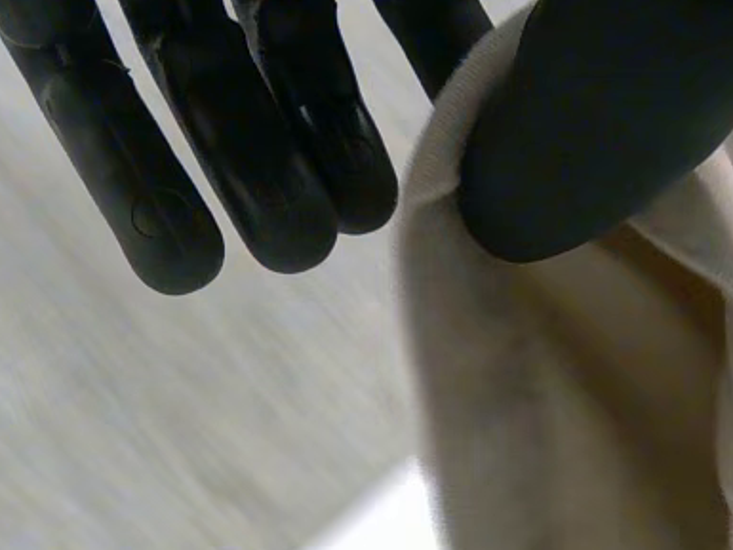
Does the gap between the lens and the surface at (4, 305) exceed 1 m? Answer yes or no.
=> no
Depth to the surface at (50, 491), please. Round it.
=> ~0.64 m
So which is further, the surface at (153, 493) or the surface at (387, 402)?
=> the surface at (387, 402)
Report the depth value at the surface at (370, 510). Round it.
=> ~0.75 m
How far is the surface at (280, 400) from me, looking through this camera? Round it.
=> ~0.73 m
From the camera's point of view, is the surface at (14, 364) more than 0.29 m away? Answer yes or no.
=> yes
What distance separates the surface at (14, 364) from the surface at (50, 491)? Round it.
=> ~0.11 m
